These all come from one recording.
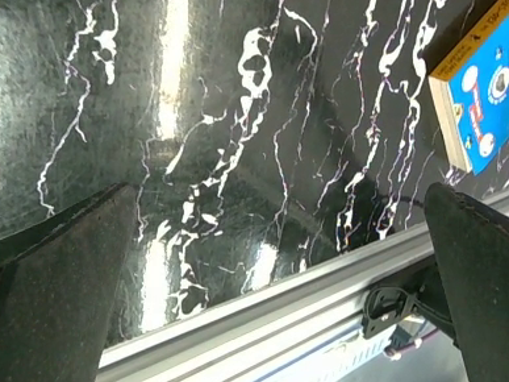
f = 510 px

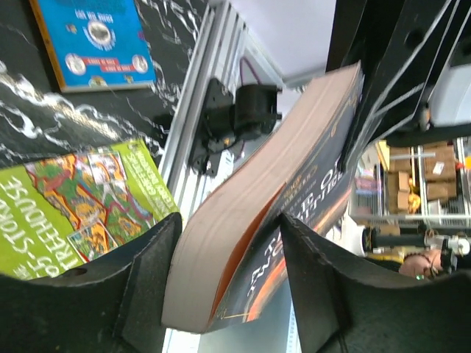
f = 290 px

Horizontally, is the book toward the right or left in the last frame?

Left.

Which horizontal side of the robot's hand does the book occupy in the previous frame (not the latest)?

Right.

